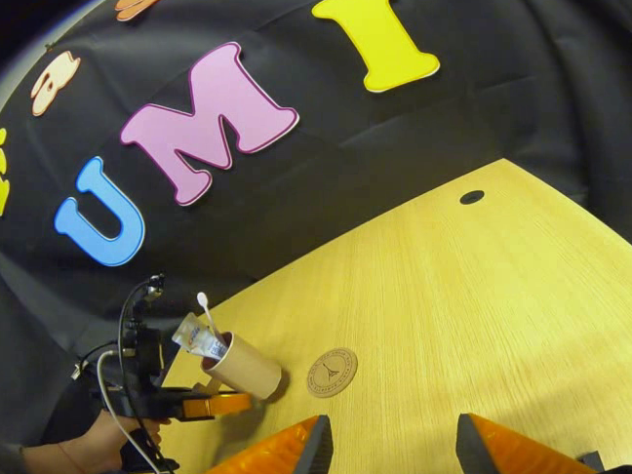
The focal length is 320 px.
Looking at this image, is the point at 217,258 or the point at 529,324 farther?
the point at 217,258

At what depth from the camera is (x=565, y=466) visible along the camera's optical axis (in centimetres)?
5.2

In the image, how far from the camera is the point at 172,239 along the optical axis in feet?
2.681

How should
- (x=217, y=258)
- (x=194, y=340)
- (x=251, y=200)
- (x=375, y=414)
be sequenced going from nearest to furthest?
(x=375, y=414)
(x=194, y=340)
(x=251, y=200)
(x=217, y=258)

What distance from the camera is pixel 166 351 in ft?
3.399

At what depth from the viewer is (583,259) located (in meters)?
0.260

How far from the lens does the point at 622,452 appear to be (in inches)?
3.19

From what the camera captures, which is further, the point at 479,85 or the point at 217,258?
the point at 217,258

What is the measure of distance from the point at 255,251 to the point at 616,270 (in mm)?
796

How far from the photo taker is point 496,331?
27.4cm

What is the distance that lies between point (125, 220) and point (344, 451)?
0.830m

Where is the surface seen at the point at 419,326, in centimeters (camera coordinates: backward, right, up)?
(-36.2, 13.0, -12.8)

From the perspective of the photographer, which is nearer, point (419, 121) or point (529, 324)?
point (529, 324)

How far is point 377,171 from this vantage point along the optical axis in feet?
2.251

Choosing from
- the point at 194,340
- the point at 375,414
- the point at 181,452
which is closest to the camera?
the point at 375,414

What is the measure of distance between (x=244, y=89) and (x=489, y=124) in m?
0.532

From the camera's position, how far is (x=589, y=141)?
0.419 metres

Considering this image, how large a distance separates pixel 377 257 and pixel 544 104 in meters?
0.535

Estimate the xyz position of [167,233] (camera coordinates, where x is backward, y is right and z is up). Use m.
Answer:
(-0.805, -0.418, 0.026)

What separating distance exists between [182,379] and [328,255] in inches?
22.37

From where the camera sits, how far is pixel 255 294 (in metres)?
0.857

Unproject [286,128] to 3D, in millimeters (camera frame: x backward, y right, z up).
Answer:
(-642, -74, 268)

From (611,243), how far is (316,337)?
46.7cm
